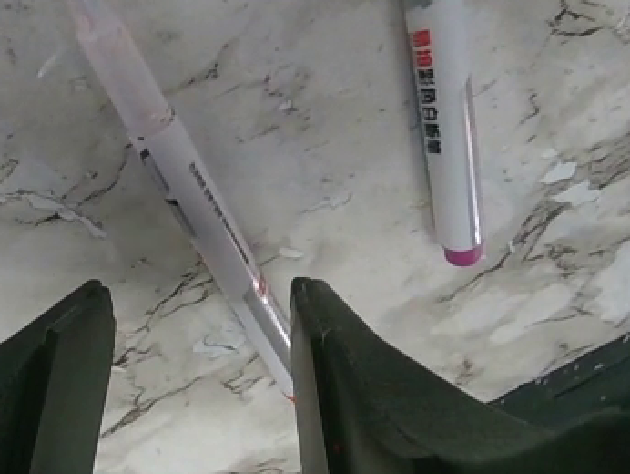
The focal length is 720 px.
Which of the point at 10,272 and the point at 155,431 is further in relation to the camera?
the point at 155,431

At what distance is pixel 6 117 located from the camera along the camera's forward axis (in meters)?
0.123

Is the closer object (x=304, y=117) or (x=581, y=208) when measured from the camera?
(x=304, y=117)

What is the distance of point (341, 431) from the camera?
0.287 ft

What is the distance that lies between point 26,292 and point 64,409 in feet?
0.192

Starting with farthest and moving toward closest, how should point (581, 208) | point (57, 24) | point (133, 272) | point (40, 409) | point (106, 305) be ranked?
point (581, 208), point (133, 272), point (106, 305), point (57, 24), point (40, 409)

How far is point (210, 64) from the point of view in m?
0.129

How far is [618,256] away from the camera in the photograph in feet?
0.676

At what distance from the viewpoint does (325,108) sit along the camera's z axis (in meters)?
0.143

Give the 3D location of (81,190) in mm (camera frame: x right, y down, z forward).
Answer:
(-47, -9, 138)

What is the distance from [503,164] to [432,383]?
0.290ft

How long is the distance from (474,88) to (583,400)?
150mm

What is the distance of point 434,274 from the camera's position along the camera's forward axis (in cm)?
18.8

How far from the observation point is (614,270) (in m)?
0.210

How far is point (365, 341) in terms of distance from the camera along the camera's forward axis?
4.24 inches

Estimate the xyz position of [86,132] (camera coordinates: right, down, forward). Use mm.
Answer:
(-43, -20, 130)

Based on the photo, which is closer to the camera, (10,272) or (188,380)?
(10,272)

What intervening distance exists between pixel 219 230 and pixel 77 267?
0.110 feet

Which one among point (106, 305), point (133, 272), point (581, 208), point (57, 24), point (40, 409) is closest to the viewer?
point (40, 409)

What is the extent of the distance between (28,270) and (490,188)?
4.21 inches

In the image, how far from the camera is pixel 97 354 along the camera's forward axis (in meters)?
0.127

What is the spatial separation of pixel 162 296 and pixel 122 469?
0.072 metres

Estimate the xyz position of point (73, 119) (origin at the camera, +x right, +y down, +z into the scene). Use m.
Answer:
(-0.045, -0.022, 0.127)
